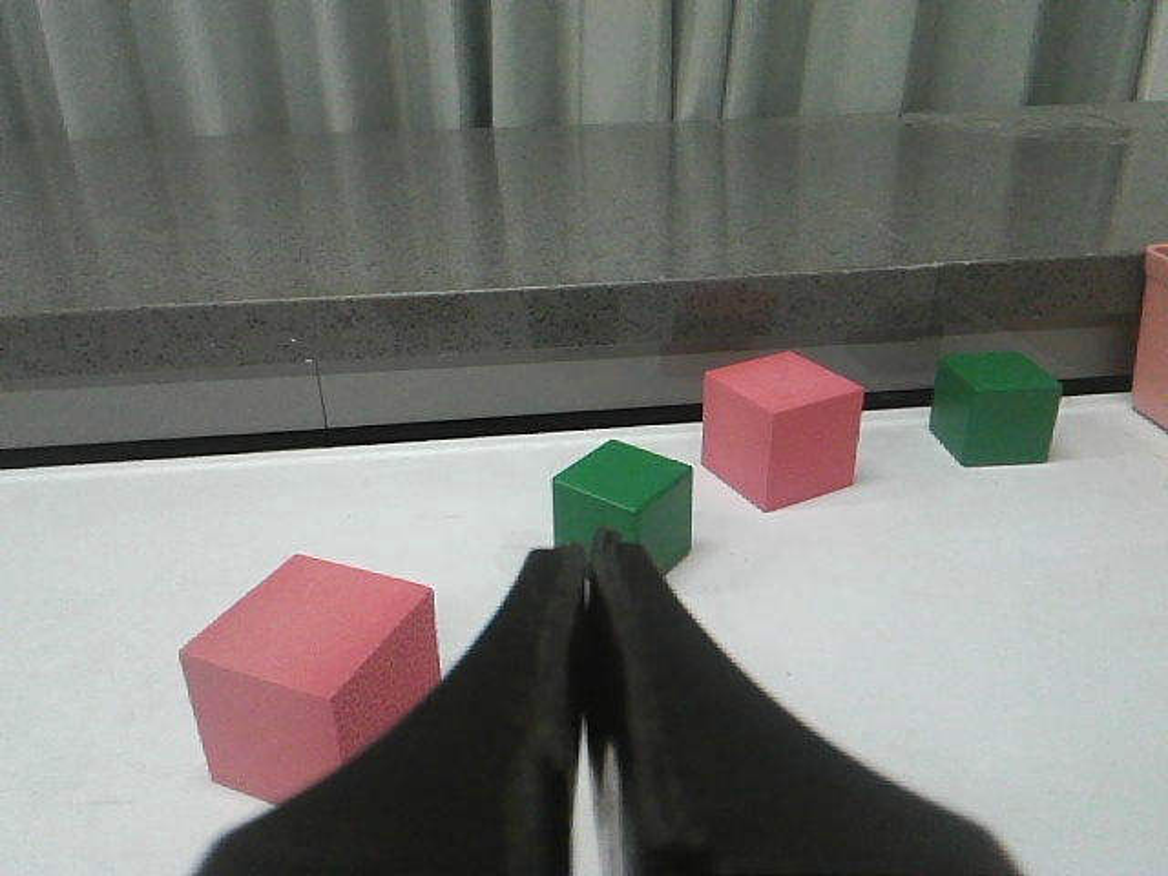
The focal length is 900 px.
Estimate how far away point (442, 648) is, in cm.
38.3
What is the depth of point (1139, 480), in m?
0.489
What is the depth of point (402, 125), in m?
1.068
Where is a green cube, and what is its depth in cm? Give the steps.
Position in the image: (625, 500)
Edge pixels: (553, 484), (690, 519)
Apparent span = √((690 - 553)² + (519 - 484)²) = 141 px
Physical span ≈ 6.6 cm
Distance = focal length · physical span / apparent span = 900 · 6.6 / 141 = 42.1 cm
